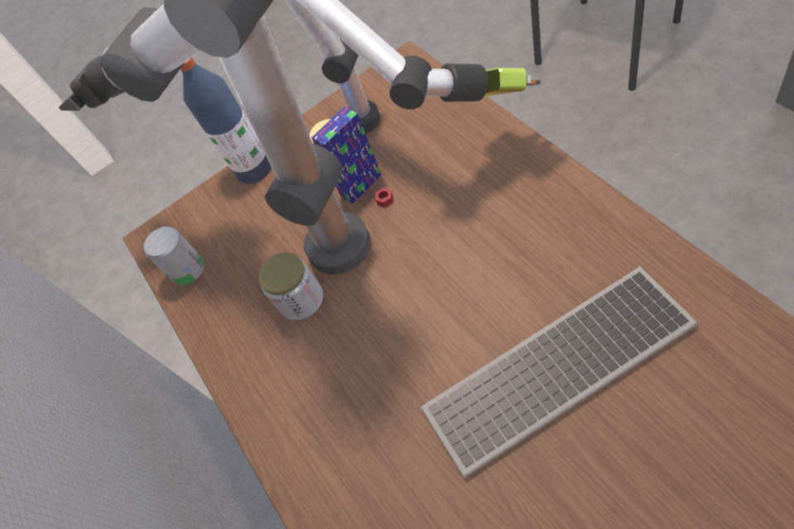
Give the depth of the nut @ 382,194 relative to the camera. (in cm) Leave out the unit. 128
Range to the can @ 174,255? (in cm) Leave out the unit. 121
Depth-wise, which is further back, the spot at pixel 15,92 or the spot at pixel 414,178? spot at pixel 15,92
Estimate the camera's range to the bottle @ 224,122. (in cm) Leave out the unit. 125
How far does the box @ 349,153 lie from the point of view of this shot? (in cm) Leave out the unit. 121
